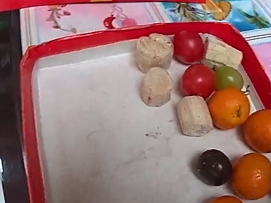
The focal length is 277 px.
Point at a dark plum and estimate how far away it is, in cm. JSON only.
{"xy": [214, 166], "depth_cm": 19.3}
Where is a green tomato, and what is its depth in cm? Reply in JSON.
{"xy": [229, 77], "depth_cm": 22.9}
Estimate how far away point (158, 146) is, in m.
0.220
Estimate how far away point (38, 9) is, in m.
0.286
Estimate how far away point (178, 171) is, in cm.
21.3
